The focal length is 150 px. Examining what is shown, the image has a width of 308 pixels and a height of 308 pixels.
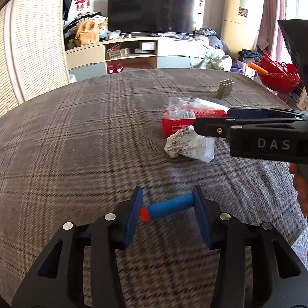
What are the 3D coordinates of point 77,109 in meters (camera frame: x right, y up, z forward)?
(-0.150, 0.084, 0.247)

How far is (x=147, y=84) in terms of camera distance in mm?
318

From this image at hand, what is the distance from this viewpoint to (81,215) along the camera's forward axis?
0.119 metres

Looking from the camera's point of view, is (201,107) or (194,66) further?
(194,66)

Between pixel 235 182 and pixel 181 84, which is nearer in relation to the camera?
pixel 235 182

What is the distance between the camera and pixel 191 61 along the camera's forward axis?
1.283 metres

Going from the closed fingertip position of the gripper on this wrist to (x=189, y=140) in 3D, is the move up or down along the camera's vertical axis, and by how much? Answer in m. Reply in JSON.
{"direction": "up", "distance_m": 0.048}

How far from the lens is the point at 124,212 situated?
0.083 m

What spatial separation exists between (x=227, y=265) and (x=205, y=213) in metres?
0.039

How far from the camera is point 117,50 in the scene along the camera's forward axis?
113.2cm

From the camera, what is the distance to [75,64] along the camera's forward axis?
3.367ft

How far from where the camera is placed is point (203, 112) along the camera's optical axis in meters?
0.179

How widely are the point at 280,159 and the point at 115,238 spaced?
100 mm

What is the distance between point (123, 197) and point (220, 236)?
97mm

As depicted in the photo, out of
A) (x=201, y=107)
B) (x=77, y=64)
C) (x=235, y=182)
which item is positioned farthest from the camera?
(x=77, y=64)

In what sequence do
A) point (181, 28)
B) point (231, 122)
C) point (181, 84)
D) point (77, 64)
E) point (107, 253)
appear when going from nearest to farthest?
point (107, 253) < point (231, 122) < point (181, 84) < point (77, 64) < point (181, 28)

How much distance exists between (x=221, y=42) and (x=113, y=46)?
4.172 ft

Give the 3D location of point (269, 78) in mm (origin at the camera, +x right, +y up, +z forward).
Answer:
(432, 290, 365)

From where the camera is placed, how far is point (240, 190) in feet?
0.440

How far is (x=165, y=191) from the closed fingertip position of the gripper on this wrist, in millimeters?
9

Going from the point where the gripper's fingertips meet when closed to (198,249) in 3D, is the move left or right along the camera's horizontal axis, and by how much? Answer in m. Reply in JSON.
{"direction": "right", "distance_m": 0.022}

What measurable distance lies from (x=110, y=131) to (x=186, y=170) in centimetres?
11.8

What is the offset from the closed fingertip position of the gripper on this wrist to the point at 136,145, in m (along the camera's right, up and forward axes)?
(-0.034, 0.044, 0.050)

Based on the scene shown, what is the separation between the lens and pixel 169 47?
3.707 feet

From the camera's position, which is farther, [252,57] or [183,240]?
[252,57]

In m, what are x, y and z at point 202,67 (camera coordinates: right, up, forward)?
(0.484, 0.907, 1.267)

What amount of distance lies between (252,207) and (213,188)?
0.162ft
